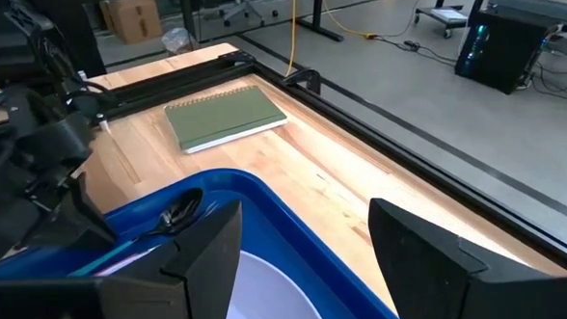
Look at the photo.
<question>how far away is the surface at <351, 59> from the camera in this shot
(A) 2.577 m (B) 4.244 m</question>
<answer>A</answer>
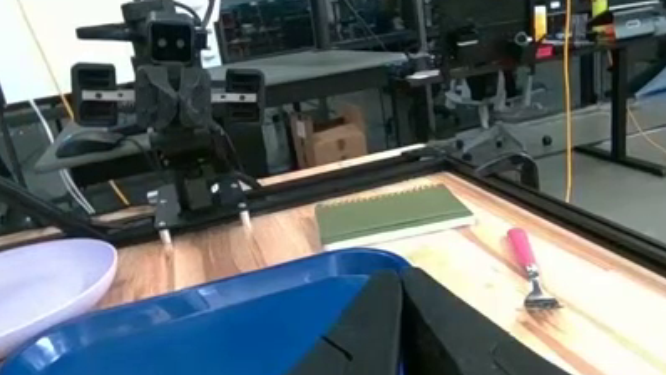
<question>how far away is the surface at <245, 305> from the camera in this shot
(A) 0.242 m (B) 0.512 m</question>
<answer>B</answer>
